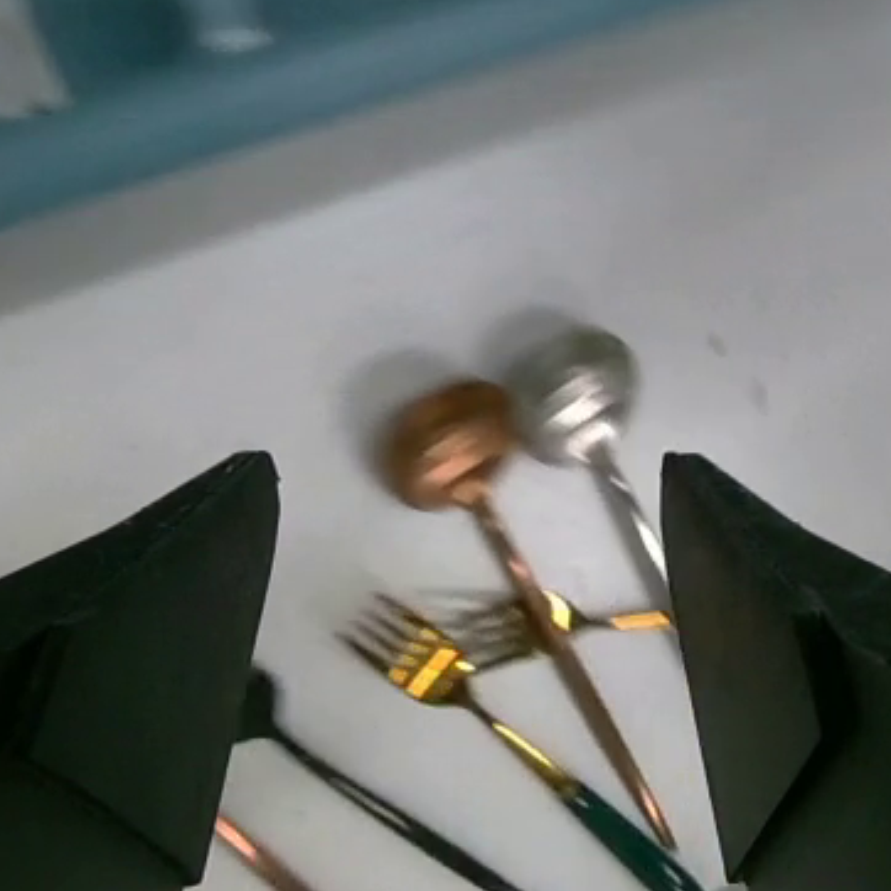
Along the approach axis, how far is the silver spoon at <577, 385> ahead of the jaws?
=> 11.7 centimetres
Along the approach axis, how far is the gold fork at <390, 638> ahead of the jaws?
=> 5.4 centimetres
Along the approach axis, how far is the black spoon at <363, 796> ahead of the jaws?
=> 1.2 centimetres
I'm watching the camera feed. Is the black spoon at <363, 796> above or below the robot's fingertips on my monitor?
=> below
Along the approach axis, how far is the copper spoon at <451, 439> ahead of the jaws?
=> 9.5 centimetres
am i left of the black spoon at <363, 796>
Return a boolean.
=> false
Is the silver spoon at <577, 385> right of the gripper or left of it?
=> right
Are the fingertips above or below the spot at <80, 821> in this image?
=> above
